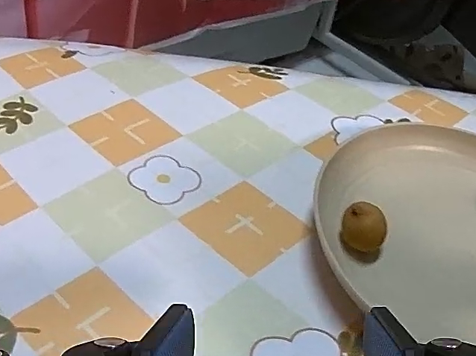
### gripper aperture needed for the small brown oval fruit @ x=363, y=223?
2.6 centimeters

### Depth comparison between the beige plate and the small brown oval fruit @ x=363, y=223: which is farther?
The beige plate

